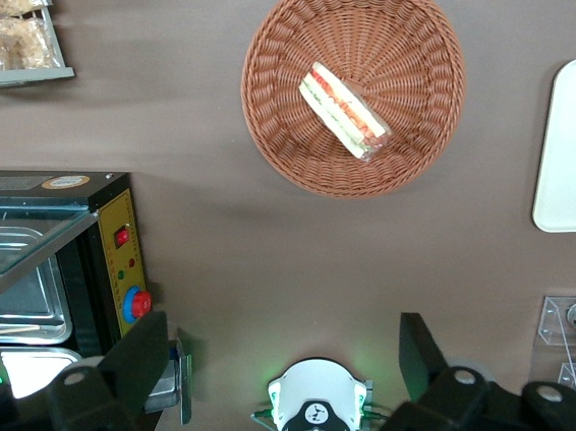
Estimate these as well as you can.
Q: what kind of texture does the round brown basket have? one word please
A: woven
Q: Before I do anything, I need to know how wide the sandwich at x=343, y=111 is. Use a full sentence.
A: The sandwich at x=343, y=111 is roughly 54mm across.
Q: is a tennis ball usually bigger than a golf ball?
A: yes, a tennis ball is quite a bit bigger than a golf ball.
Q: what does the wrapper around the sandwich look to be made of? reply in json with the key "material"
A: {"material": "plastic"}
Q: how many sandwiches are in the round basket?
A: just one
